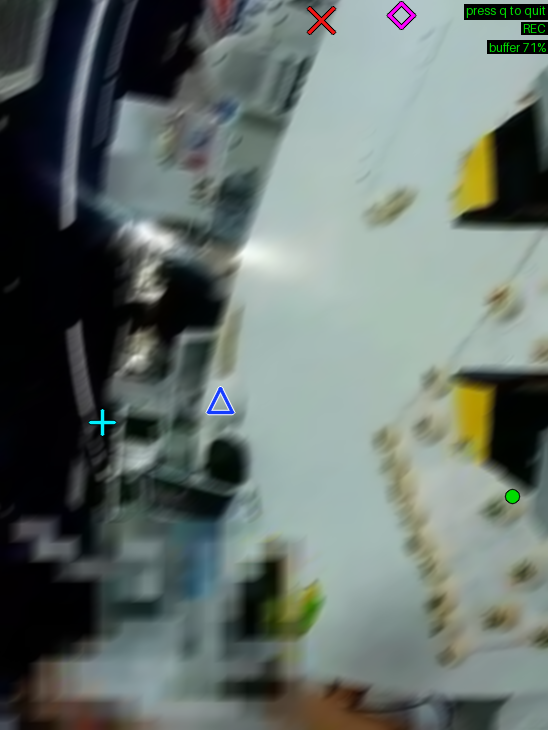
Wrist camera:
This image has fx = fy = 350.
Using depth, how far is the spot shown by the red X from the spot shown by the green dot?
approx. 312 centimetres
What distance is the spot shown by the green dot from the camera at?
approx. 19 centimetres
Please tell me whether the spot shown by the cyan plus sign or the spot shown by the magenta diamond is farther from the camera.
the spot shown by the cyan plus sign
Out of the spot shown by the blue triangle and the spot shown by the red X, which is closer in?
the spot shown by the blue triangle
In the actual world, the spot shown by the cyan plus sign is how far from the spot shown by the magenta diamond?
approx. 620 centimetres
